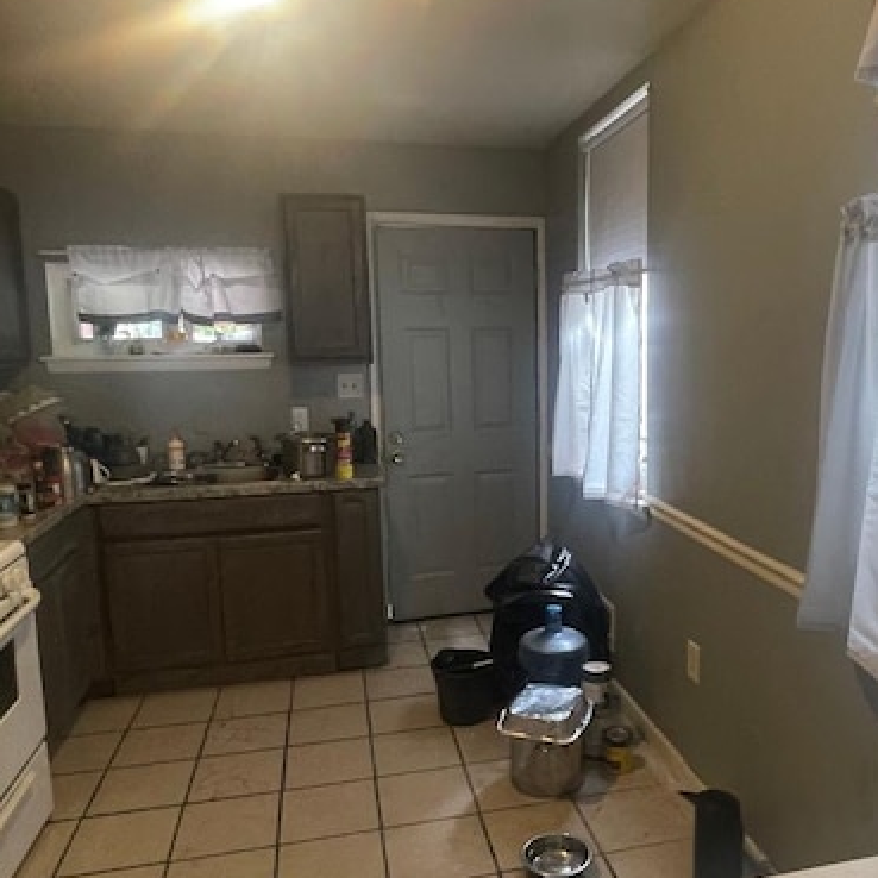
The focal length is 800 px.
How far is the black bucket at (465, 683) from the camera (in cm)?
306.1
